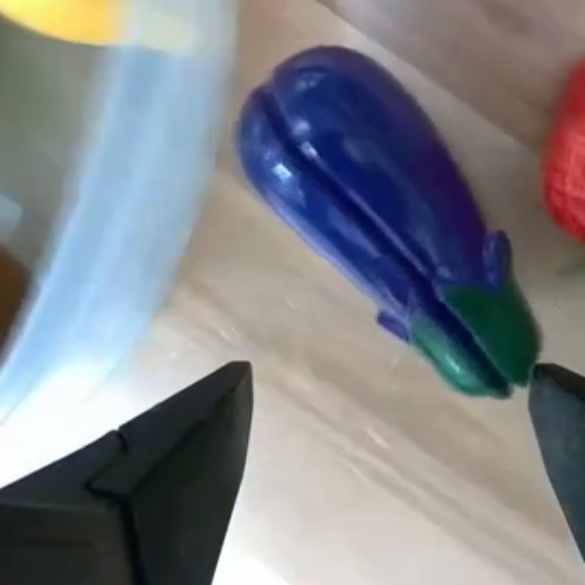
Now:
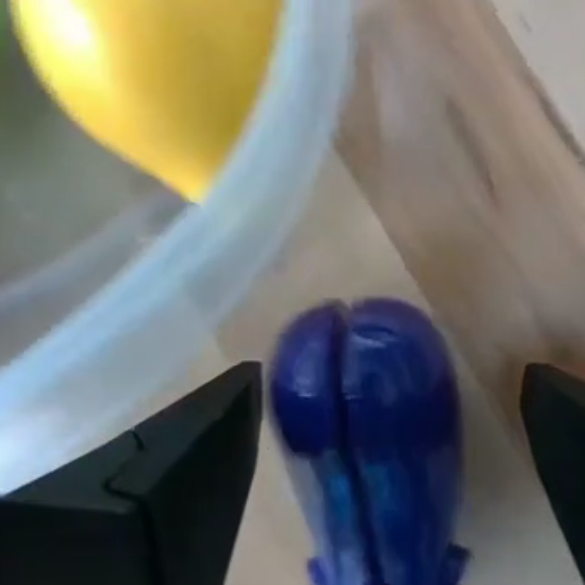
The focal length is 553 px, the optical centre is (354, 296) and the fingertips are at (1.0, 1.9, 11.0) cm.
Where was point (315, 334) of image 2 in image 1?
[255, 117]
